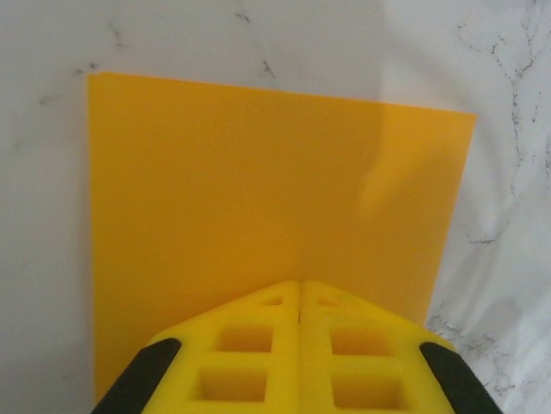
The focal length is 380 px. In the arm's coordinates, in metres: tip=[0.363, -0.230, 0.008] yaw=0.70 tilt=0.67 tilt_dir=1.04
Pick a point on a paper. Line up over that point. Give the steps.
Paper: pixel (230, 191)
Where the gripper would land: (299, 301)
Offset right in the picture ≈ -0.018 m
Offset up in the picture ≈ 0.033 m
Picture right, in the arm's axes = (cos(yaw), sin(yaw)) = (cos(0.70), sin(0.70)) = (0.765, 0.644)
Picture up, in the arm's axes = (-sin(yaw), cos(yaw)) = (-0.644, 0.765)
Move = offset right × picture right + offset up × picture up = -0.018 × (0.765, 0.644) + 0.033 × (-0.644, 0.765) = (-0.035, 0.014) m
Goal = tip + move = (0.363, -0.230) + (-0.035, 0.014) = (0.328, -0.216) m
Length of the move = √((-0.035)² + 0.014²) = 0.038 m
Lined up before the move (within 0.02 m)? 0.038 ≥ 0.02, so no
